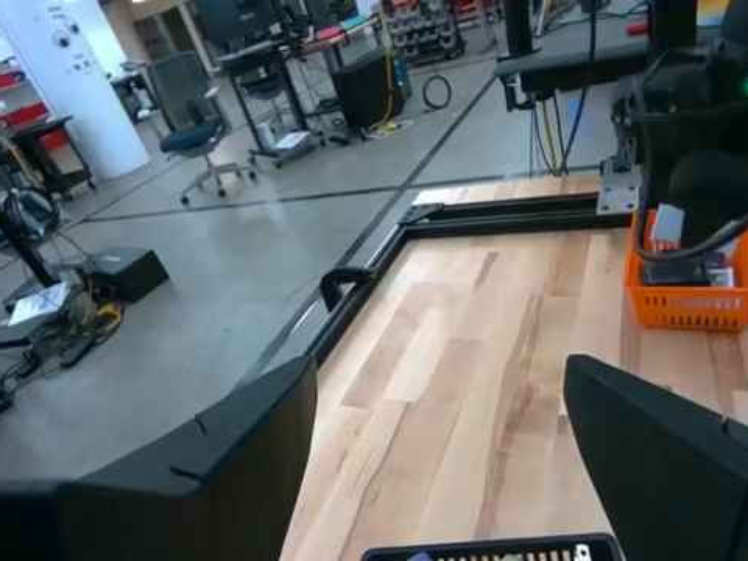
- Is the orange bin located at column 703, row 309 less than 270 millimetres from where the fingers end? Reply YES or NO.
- NO
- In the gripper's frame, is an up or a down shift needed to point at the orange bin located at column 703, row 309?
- down
